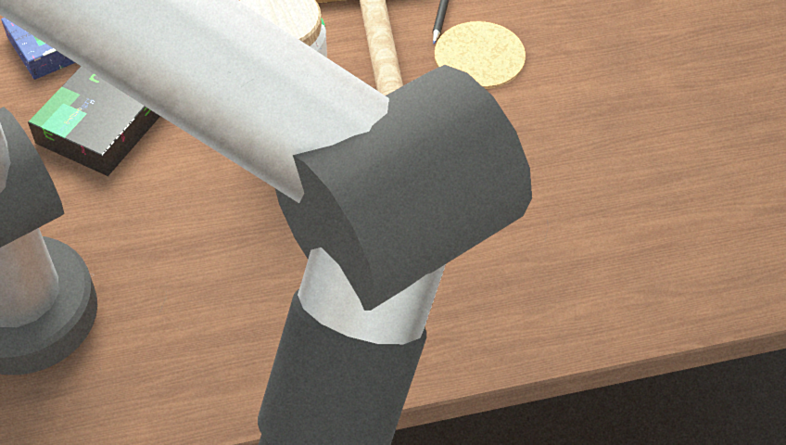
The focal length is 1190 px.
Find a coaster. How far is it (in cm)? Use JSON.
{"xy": [482, 52], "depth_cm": 113.6}
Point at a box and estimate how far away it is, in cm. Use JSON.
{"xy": [91, 122], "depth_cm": 104.5}
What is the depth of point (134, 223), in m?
1.02
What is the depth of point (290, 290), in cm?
97.7
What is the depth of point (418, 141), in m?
0.55
